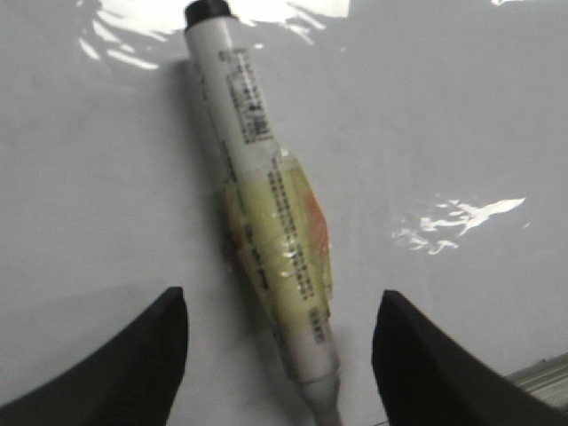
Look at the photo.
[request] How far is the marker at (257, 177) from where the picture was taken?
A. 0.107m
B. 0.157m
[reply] A
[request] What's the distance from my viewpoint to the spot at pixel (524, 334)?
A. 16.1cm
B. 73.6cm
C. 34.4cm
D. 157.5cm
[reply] A
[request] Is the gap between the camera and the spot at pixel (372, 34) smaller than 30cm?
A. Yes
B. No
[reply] A
